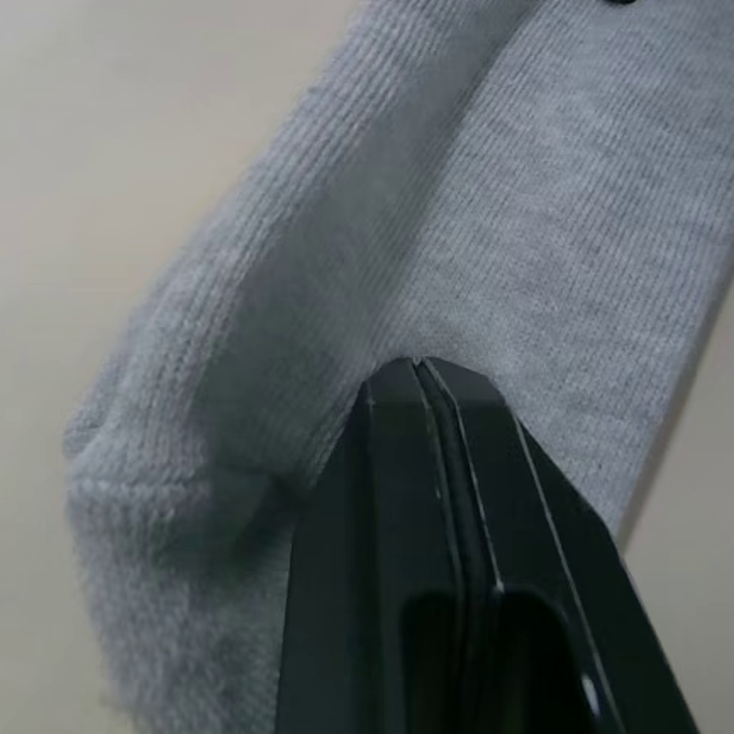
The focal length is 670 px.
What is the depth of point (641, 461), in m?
0.086
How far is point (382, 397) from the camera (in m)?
0.071
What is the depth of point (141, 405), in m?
0.068
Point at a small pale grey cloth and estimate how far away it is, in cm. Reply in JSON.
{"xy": [522, 178], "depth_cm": 9.8}
